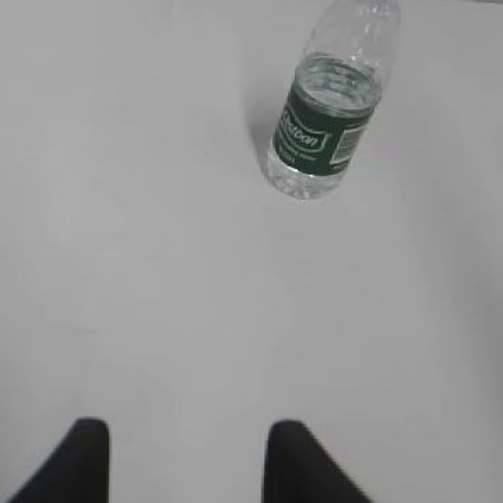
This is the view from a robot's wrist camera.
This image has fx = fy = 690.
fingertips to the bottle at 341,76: 13.8 in
